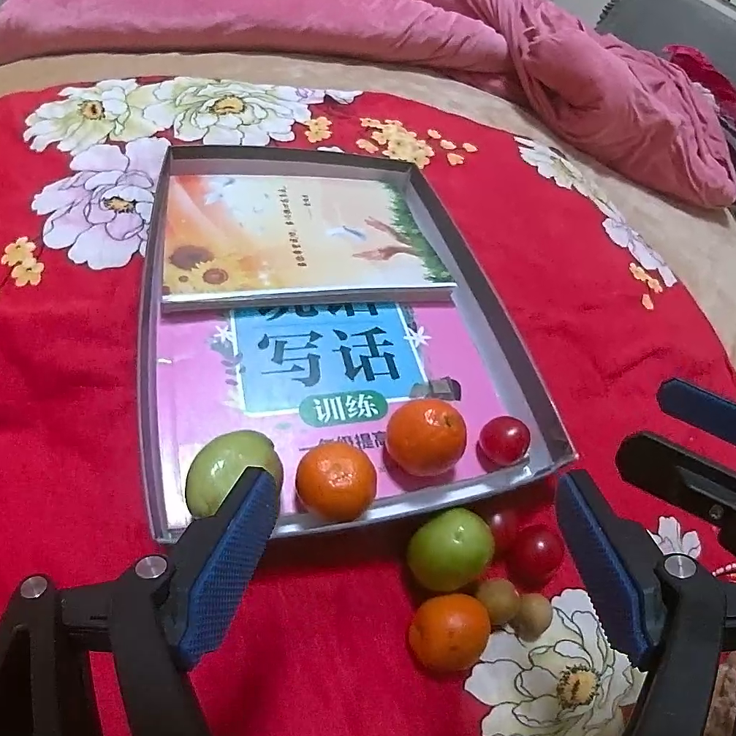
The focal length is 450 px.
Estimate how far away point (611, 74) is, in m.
0.570
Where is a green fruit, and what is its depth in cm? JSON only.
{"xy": [229, 459], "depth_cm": 17.3}
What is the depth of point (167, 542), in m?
0.148
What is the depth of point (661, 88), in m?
0.756
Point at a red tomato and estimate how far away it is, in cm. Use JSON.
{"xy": [505, 438], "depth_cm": 25.1}
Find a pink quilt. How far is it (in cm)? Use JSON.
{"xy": [357, 17], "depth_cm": 57.1}
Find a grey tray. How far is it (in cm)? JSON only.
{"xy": [150, 368], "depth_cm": 21.0}
